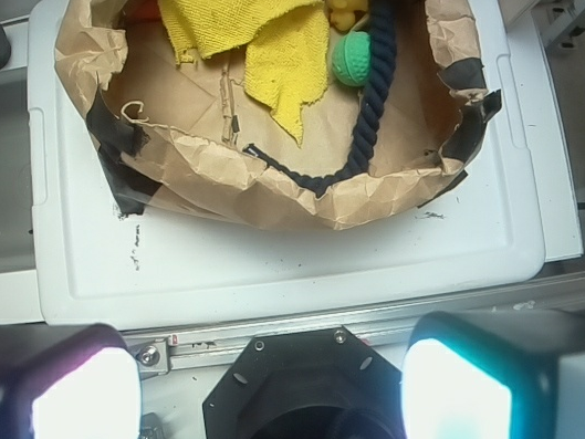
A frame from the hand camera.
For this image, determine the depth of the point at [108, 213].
28cm or so.

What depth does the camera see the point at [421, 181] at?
About 21cm from the camera.

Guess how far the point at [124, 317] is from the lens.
Its depth is about 27cm.

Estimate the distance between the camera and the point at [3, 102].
Roughly 28cm.

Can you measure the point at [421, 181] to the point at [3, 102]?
Looks like 34cm.

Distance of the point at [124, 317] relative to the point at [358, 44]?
The distance is about 28cm.

